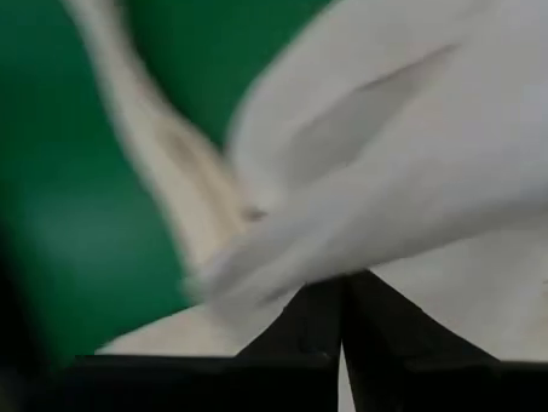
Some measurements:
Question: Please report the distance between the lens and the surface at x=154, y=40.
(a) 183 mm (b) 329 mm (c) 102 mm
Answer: (a) 183 mm

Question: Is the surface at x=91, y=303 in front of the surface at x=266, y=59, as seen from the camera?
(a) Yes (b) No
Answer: (b) No

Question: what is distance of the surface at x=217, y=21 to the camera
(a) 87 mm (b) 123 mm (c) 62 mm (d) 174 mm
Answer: (d) 174 mm

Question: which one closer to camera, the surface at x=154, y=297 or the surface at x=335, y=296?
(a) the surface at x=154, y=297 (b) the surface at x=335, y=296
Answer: (b) the surface at x=335, y=296

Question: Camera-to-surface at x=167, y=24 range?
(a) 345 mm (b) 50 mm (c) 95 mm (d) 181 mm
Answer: (d) 181 mm

